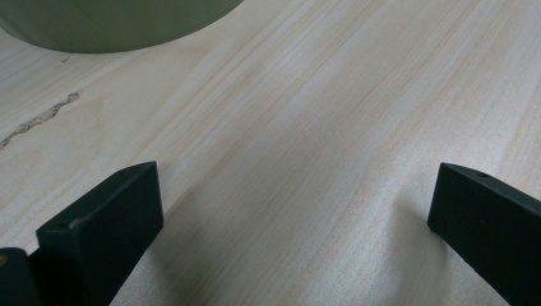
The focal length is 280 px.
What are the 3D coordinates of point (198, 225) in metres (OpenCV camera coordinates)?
(-0.026, 0.025, 0.098)

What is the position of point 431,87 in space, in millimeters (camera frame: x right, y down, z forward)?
(74, -30, 126)

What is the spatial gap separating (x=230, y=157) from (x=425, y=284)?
8.1 cm

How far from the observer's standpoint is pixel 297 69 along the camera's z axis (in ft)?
0.427

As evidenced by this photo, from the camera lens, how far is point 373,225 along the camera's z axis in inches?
3.87

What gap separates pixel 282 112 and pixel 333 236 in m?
0.054

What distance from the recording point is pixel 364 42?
0.138m

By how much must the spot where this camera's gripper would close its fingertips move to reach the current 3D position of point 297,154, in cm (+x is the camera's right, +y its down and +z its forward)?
(0.1, -0.7, -0.3)

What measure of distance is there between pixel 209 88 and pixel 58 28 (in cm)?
7.1

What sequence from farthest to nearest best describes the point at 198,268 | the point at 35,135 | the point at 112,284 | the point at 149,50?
the point at 149,50, the point at 35,135, the point at 198,268, the point at 112,284

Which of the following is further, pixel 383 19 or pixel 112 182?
pixel 383 19

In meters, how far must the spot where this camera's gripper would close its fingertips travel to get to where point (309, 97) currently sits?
0.034

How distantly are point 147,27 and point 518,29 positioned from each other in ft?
0.609

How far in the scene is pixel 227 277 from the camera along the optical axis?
0.091m

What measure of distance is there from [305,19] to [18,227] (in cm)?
15.3

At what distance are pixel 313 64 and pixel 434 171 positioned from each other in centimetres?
7.0

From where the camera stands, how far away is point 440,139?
11.4cm

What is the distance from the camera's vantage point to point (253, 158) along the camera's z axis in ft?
0.360

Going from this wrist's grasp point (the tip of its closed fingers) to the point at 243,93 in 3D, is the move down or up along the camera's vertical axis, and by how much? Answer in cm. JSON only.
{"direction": "up", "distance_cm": 3.4}

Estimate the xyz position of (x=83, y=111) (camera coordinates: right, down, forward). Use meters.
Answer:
(-0.081, -0.018, 0.119)

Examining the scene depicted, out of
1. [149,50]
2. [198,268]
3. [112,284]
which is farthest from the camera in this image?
[149,50]

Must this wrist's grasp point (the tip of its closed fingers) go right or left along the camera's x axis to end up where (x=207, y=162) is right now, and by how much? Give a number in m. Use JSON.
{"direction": "left", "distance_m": 0.034}

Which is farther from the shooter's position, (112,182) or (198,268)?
(198,268)

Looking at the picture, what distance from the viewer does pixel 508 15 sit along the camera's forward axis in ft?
0.483

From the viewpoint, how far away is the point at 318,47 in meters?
0.136

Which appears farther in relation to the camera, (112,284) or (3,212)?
(3,212)

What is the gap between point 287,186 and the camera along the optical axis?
0.105 meters
